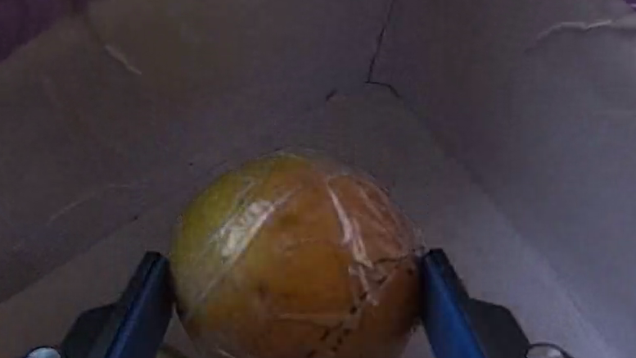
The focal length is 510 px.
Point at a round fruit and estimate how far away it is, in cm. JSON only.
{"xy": [291, 256], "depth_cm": 10.1}
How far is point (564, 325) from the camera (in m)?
0.166
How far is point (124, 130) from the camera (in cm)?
14.1
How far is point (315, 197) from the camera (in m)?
0.109
